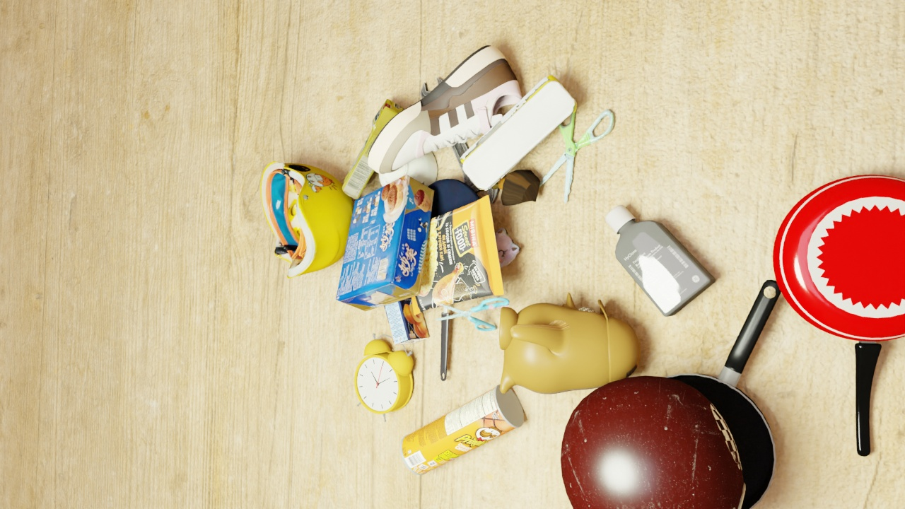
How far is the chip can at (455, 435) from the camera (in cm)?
110.2
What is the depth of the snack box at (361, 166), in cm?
120.3
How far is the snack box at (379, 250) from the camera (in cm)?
113.4
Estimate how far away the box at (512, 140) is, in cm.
107.0
